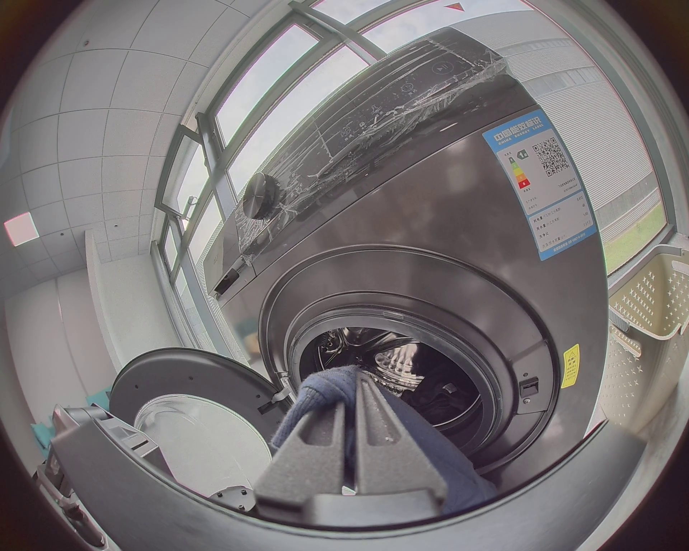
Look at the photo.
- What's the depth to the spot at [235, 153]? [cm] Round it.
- Roughly 128 cm from the viewpoint.
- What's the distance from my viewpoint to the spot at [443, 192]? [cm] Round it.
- It's about 13 cm away.
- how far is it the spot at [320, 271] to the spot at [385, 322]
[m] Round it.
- It comes to 0.09 m.
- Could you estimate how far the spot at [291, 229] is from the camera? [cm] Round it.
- It's roughly 21 cm from the lens.
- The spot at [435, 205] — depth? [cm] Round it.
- The depth is 14 cm.
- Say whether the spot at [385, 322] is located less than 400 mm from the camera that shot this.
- yes
